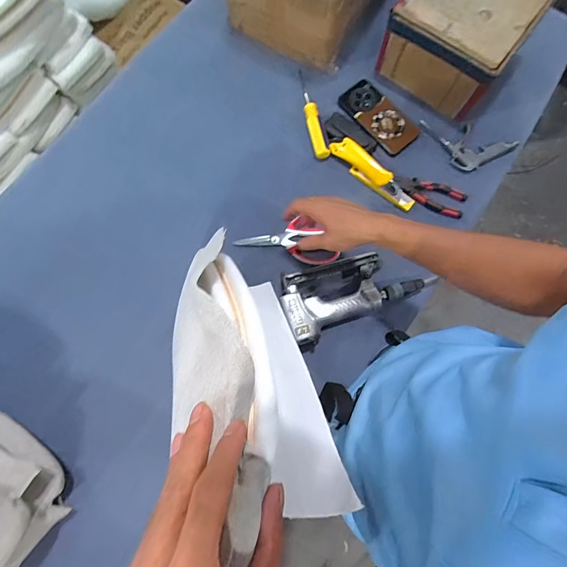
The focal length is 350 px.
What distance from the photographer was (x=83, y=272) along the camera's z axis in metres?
0.647

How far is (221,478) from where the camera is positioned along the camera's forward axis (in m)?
0.188

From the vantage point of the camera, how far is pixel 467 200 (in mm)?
659

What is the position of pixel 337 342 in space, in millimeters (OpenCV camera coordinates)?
(95, 103, 616)

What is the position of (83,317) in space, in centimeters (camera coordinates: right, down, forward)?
(-35.6, 6.1, 62.5)

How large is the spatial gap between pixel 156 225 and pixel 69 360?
0.289 meters

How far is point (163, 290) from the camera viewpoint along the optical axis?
0.677 meters

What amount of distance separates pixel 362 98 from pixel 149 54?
407 mm

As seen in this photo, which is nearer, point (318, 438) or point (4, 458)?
point (318, 438)

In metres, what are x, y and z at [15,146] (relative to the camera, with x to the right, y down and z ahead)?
(-0.823, -0.422, 1.077)

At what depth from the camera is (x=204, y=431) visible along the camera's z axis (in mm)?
218

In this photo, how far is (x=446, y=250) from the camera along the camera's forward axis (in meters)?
0.426

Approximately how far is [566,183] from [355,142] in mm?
1320

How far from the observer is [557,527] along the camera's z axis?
6.90 inches

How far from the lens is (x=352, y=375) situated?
0.622m

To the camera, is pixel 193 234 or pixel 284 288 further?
pixel 193 234

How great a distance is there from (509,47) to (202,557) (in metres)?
0.758

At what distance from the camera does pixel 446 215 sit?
0.659m

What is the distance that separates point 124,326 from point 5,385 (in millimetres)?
199

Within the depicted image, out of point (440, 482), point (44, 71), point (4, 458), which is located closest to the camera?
point (440, 482)

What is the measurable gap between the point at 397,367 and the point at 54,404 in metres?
0.541

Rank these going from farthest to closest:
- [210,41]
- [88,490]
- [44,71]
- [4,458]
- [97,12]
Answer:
[97,12]
[44,71]
[210,41]
[88,490]
[4,458]

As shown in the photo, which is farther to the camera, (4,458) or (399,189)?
(399,189)
